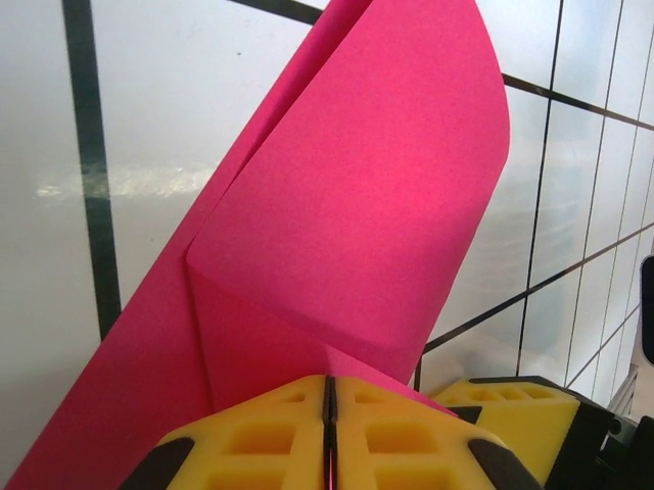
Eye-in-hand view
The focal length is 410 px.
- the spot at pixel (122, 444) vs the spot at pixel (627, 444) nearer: spot at pixel (122, 444)
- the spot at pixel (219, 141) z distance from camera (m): 0.081
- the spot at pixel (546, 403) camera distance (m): 0.147
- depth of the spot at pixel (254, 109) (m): 0.085
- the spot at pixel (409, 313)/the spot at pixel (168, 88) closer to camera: spot at pixel (168, 88)
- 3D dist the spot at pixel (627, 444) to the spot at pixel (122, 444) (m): 0.170
